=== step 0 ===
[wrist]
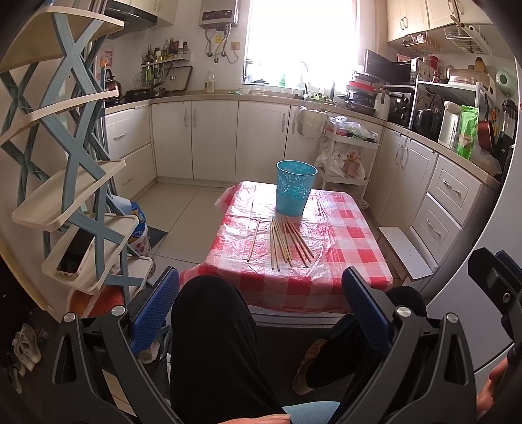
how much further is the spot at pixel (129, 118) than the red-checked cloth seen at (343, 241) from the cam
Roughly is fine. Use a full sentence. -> The range offset of the spot at pixel (129, 118) beyond the red-checked cloth seen at (343, 241) is 0.53 metres.
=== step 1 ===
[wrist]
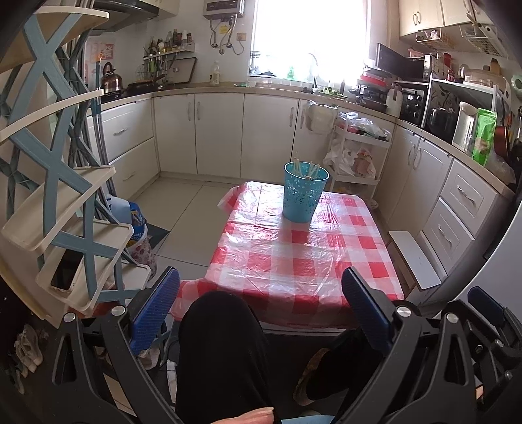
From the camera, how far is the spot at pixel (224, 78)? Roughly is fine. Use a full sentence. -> The z-distance from the camera to the spot at pixel (224, 78) is 1.58 metres.
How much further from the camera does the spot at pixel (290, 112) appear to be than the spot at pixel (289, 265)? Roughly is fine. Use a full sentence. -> The depth offset of the spot at pixel (290, 112) relative to the spot at pixel (289, 265) is 0.77 metres.
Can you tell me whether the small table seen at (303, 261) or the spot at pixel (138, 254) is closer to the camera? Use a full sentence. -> In the depth comparison of the small table seen at (303, 261) and the spot at pixel (138, 254), the closer one is the small table seen at (303, 261).
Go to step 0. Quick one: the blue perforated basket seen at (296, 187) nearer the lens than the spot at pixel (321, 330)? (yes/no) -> Yes
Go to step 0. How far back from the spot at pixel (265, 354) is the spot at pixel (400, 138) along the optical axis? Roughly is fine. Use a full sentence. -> The extra depth of the spot at pixel (400, 138) over the spot at pixel (265, 354) is 0.40 metres.
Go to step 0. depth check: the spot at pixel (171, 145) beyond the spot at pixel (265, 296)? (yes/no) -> Yes
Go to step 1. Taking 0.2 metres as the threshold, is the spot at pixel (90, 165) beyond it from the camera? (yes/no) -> Yes
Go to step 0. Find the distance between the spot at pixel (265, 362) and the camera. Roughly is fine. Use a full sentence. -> From the lens, the spot at pixel (265, 362) is about 0.60 metres away.
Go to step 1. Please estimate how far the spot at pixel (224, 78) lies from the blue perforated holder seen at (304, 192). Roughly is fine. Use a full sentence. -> The segment joining the spot at pixel (224, 78) and the blue perforated holder seen at (304, 192) has a length of 1.65 metres.
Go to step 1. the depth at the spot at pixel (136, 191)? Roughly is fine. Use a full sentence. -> From where the picture was taken, the spot at pixel (136, 191) is about 1.37 metres away.
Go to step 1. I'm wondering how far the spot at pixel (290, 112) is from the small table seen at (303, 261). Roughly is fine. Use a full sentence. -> The small table seen at (303, 261) and the spot at pixel (290, 112) are 1.12 metres apart.
